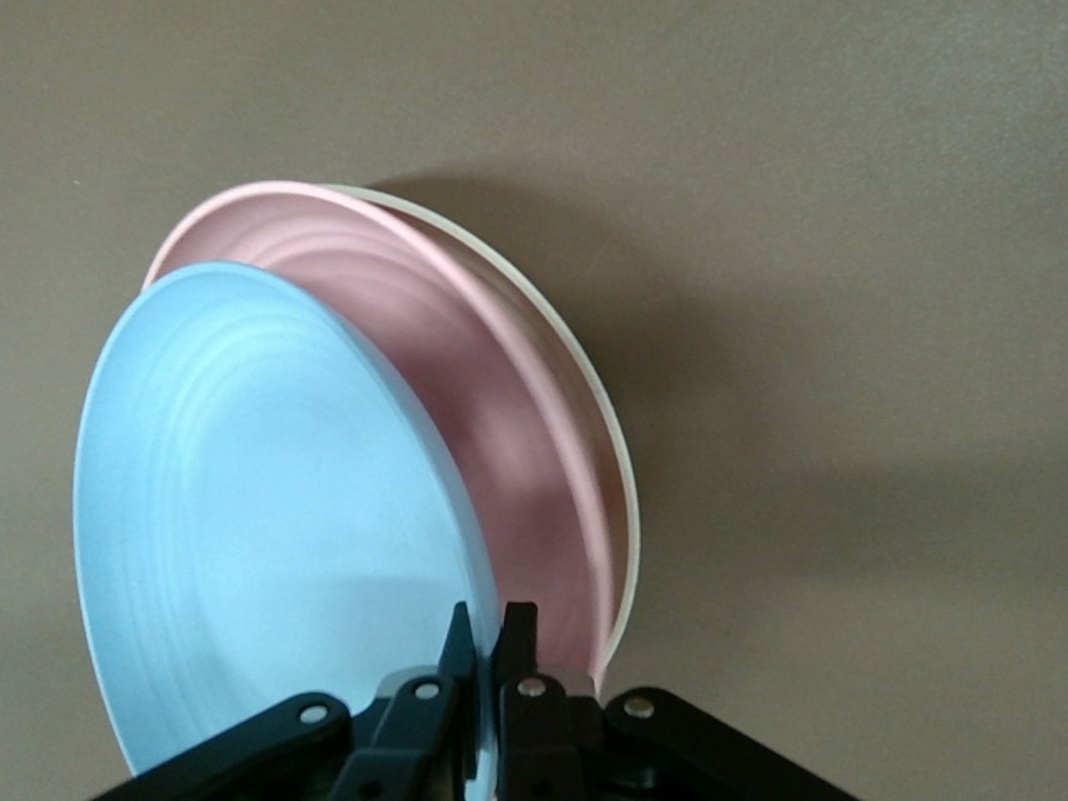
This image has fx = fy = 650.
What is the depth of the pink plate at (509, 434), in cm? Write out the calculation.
Actual size ≈ 17.3 cm
Edge pixels: (236, 186), (637, 572)
Apparent size = √((637 - 236)² + (572 - 186)²) = 557 px
Depth = focal length · actual size / apparent size = 650 · 17.3 / 557 = 20.2 cm
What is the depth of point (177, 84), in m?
0.223
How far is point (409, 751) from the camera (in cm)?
9.3
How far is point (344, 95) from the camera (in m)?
0.202
